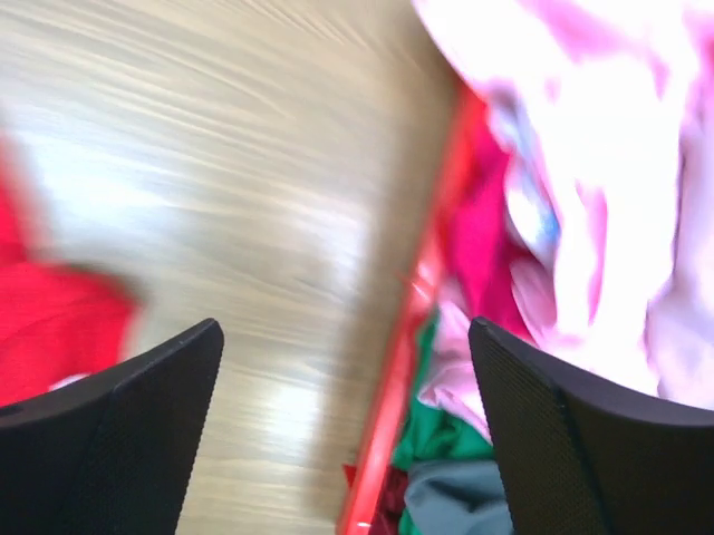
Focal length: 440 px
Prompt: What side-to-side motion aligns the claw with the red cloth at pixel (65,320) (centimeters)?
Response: The horizontal offset in the image from the tool tip to the red cloth at pixel (65,320) is 18.6 cm to the left.

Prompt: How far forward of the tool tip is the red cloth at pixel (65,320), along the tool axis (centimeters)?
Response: Looking down the gripper's axis, the fingertips are behind the red cloth at pixel (65,320) by 7.8 cm.

